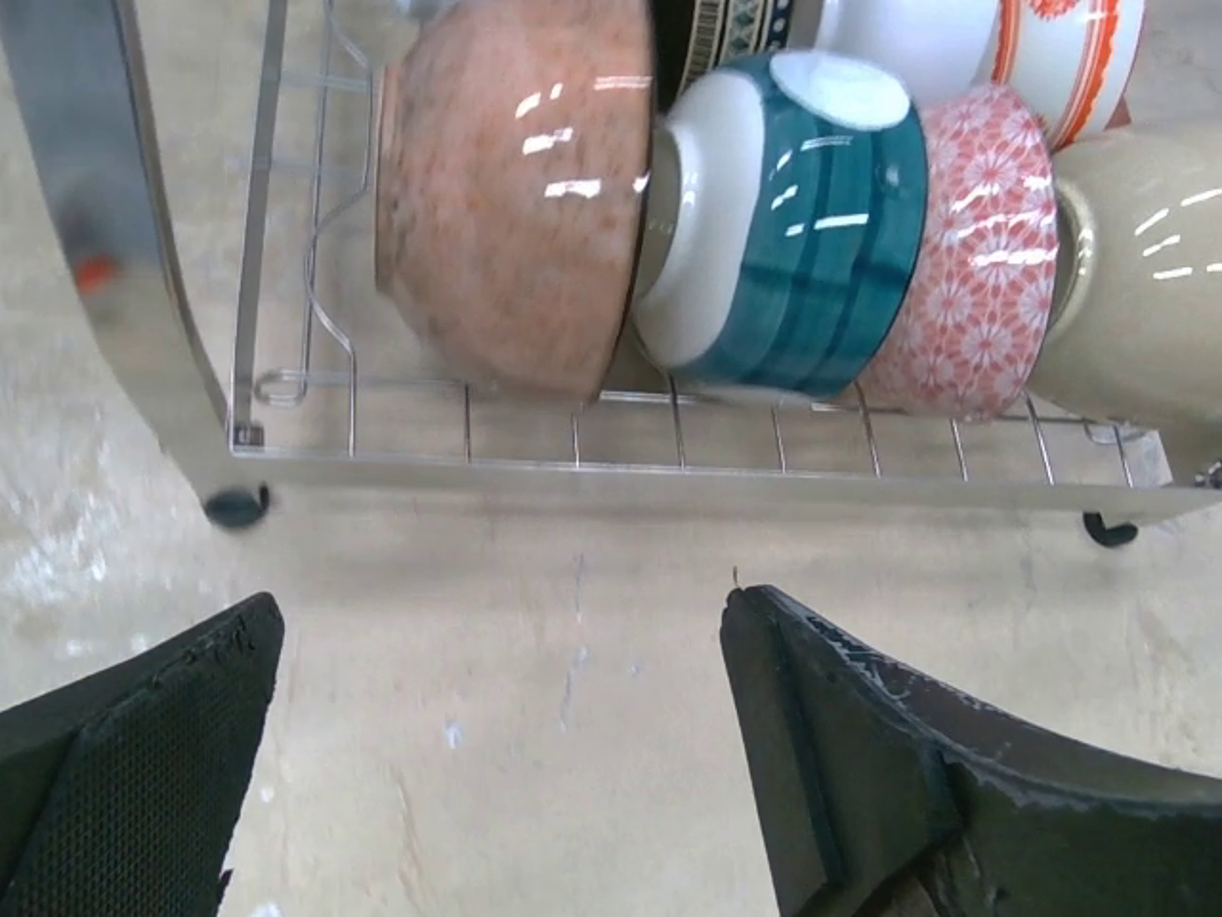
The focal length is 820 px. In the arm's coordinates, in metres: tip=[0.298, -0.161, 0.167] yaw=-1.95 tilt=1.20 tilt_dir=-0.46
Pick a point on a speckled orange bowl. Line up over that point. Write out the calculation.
Speckled orange bowl: pixel (516, 106)
Spot straight below the gripper: (447, 691)
Offset right in the image ≈ -0.003 m
Offset up in the image ≈ 0.117 m
Image right, in the arm's axes = (cos(yaw), sin(yaw)) = (cos(-1.95), sin(-1.95)) = (-0.370, -0.929)
Image up, in the arm's axes = (-sin(yaw), cos(yaw)) = (0.929, -0.370)
Move = offset right · image right + offset up · image up = -0.003 · (-0.370, -0.929) + 0.117 · (0.929, -0.370) = (0.110, -0.041) m
Goal = tip + move = (0.298, -0.161) + (0.110, -0.041) = (0.408, -0.202) m
Length of the move = √(0.110² + (-0.041)²) = 0.117 m
Already lined up (within 0.02 m)? 0.117 ≥ 0.02, so no
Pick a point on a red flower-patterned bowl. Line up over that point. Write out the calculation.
Red flower-patterned bowl: pixel (949, 371)
Spot straight below the gripper: (447, 691)
Offset right in the image ≈ 0.146 m
Offset up in the image ≈ 0.092 m
Image right, in the arm's axes = (cos(yaw), sin(yaw)) = (cos(-1.95), sin(-1.95)) = (-0.370, -0.929)
Image up, in the arm's axes = (-sin(yaw), cos(yaw)) = (0.929, -0.370)
Move = offset right · image right + offset up · image up = 0.146 · (-0.370, -0.929) + 0.092 · (0.929, -0.370) = (0.031, -0.170) m
Goal = tip + move = (0.298, -0.161) + (0.031, -0.170) = (0.329, -0.331) m
Length of the move = √(0.031² + (-0.170)²) = 0.173 m
Already lined up (within 0.02 m)? 0.173 ≥ 0.02, so no
